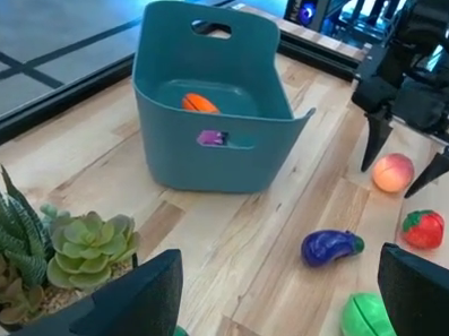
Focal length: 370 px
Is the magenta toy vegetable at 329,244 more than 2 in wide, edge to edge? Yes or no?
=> No.
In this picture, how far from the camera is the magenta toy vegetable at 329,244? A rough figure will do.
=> The depth is 37 cm.
